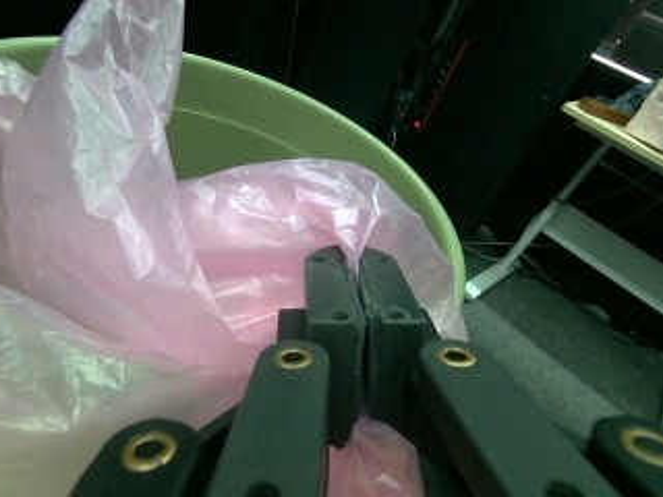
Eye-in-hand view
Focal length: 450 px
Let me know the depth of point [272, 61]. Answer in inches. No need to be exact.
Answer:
approx. 60 in
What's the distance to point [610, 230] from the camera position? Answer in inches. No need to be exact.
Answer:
approx. 69 in
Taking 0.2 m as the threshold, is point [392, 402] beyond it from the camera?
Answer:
no
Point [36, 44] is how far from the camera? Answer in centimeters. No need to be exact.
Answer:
approx. 19 cm
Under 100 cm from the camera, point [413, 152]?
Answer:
no
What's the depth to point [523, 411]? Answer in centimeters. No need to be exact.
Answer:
approx. 6 cm
